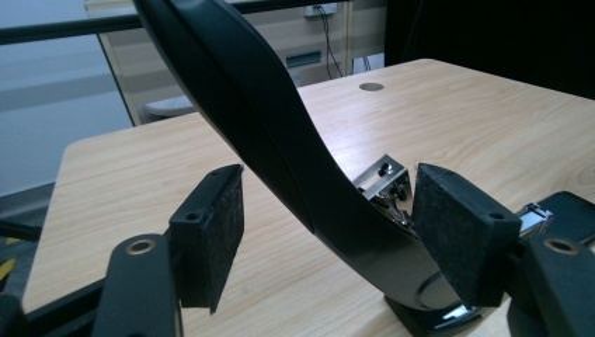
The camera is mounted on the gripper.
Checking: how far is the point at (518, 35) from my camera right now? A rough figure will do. I'd say 116 cm.
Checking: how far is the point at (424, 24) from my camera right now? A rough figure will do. I'd say 136 cm.
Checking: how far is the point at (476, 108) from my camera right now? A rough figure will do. I'd say 50 cm.
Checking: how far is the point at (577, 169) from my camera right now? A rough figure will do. I'd say 35 cm.
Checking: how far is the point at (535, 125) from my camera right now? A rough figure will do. I'd say 44 cm.
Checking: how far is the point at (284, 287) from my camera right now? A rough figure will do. I'd say 25 cm.
